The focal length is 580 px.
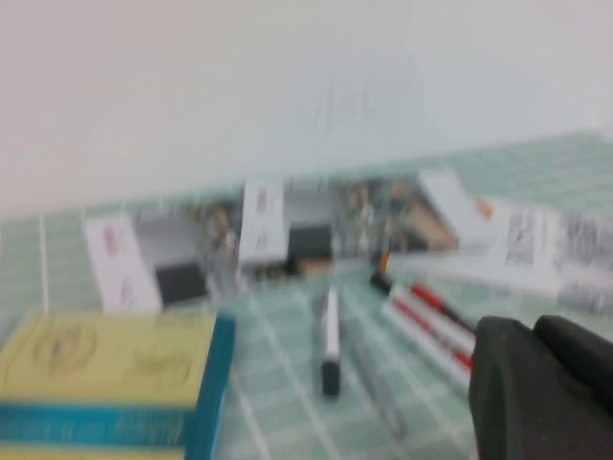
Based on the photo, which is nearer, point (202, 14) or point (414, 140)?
point (202, 14)

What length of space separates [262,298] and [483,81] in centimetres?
50.0

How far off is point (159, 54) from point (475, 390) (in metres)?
0.624

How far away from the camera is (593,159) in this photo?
2.806 ft

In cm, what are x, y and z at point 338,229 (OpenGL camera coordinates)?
(4.3, 1.0, -64.7)

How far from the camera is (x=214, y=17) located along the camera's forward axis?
658mm

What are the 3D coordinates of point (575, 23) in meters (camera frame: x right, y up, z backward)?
(0.400, 0.313, -0.852)

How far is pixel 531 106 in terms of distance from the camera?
90.8 cm

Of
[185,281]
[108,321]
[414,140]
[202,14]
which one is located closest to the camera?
[108,321]

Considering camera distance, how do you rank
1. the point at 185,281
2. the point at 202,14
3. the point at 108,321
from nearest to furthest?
the point at 108,321, the point at 185,281, the point at 202,14

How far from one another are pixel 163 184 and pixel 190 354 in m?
0.330

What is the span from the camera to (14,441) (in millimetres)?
403

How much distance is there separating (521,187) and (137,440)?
591mm

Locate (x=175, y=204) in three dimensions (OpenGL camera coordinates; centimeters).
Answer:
(-15.5, 4.1, -72.0)

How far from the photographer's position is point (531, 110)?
0.912 m

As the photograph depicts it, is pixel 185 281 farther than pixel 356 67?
No

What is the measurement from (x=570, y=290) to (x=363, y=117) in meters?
0.364

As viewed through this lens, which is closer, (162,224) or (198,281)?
(198,281)

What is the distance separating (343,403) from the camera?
1.528 feet

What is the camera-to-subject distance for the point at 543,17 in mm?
826

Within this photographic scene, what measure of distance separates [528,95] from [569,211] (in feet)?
0.819

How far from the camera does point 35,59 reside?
615 mm

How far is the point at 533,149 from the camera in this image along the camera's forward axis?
887 mm
